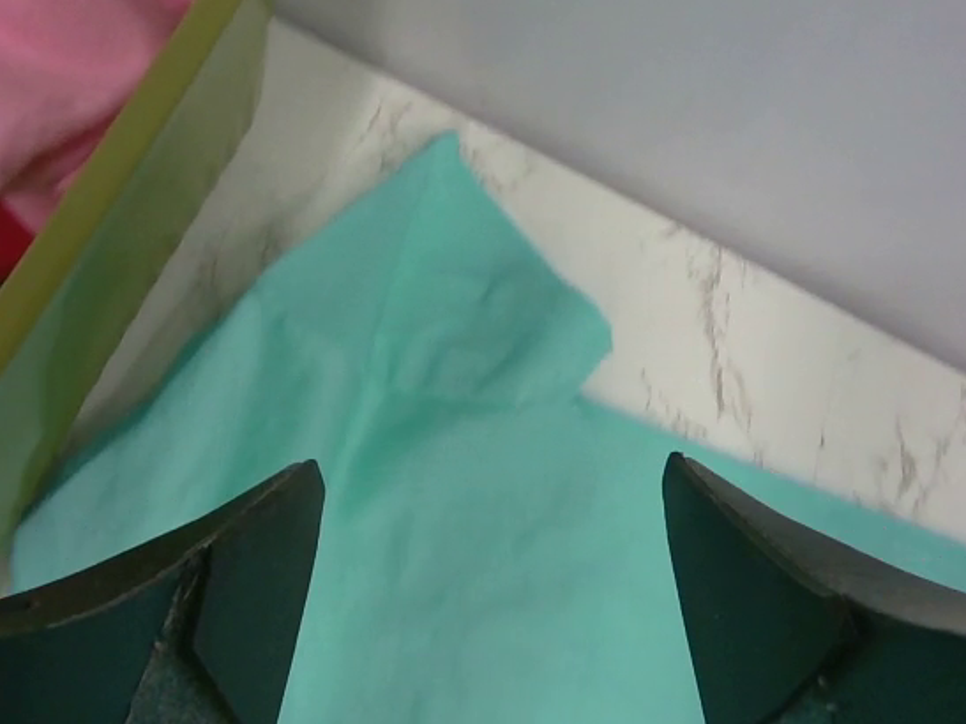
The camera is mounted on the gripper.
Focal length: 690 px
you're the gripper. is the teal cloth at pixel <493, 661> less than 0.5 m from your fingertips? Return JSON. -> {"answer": true}
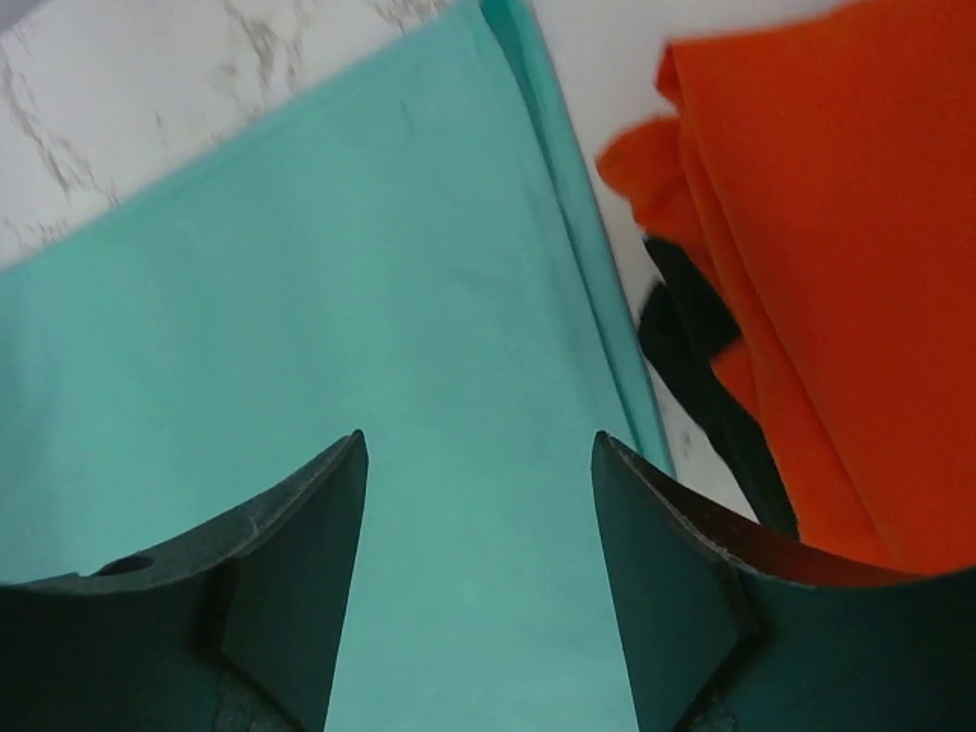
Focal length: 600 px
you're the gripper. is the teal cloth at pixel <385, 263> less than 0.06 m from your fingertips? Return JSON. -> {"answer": false}
